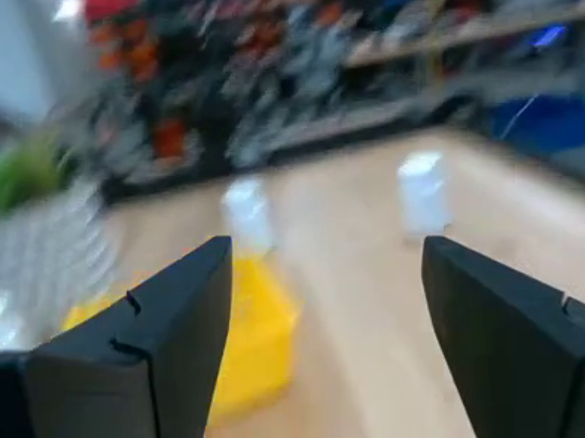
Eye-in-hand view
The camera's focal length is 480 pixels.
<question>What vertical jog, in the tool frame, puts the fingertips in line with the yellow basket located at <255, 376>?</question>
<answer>17.1 cm down</answer>
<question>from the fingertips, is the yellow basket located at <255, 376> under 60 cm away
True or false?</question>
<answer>true</answer>
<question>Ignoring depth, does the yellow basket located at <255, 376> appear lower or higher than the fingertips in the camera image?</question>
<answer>lower</answer>
